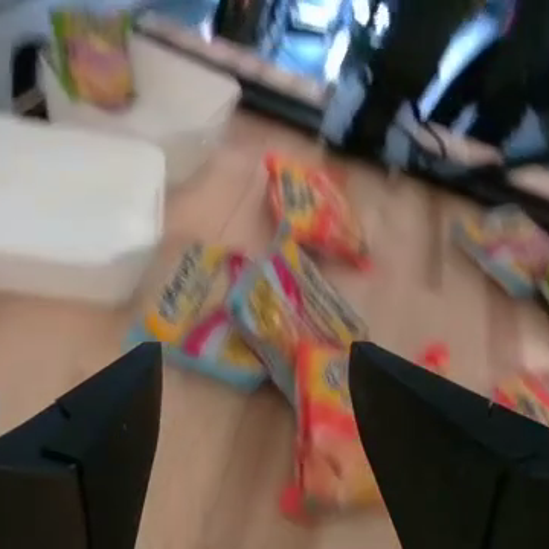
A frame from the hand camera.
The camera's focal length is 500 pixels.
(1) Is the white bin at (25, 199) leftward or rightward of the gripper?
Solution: left
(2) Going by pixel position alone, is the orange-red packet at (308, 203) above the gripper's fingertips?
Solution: yes
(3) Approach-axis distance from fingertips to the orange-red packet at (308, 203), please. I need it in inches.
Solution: approx. 17 in
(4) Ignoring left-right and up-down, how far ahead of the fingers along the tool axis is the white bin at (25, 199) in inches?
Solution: approx. 14 in
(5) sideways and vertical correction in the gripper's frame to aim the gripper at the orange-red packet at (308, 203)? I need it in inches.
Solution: right 4 in, down 2 in
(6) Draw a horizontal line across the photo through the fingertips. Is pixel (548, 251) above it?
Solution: yes
